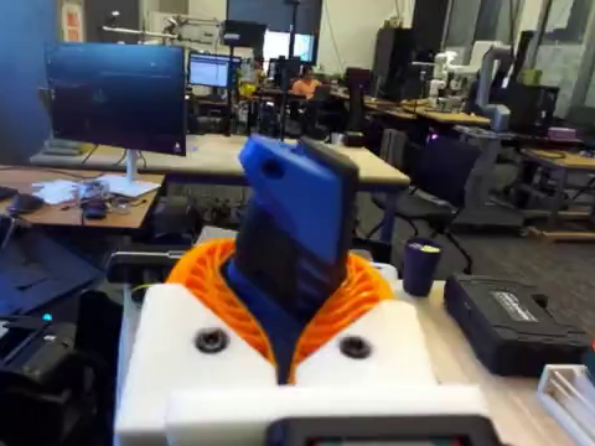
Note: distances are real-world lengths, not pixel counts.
How far is pixel [568, 217] away from pixel [316, 30]? Roughly is fine.
Answer: 3.8 m.
farther from camera: pixel [62, 162] or pixel [253, 40]?
Answer: Pixel [253, 40].
Is pixel [316, 30] at less than 2.5 m from the camera?
Answer: No.
Looking at this photo, what's the depth of pixel [330, 122]? Roughly is fine.
Answer: 5.2 m.
Give me the depth of pixel [180, 172]. Roughly is fine.
Answer: 1.9 m.
